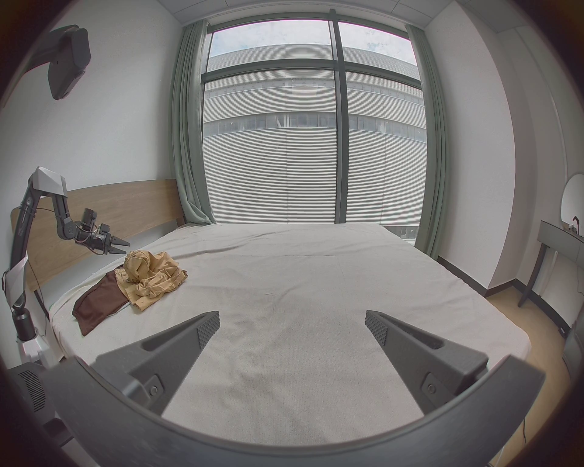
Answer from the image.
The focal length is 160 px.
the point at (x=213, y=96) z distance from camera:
118.8 cm
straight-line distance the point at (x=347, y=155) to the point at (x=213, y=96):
148.6 cm
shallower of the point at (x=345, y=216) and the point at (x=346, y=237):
the point at (x=346, y=237)
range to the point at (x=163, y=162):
118.6 cm
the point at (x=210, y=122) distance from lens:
126.4 cm
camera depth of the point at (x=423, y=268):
60.8 cm
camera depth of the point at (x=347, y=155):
129.0 cm
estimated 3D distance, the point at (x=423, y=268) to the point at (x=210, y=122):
204.4 cm
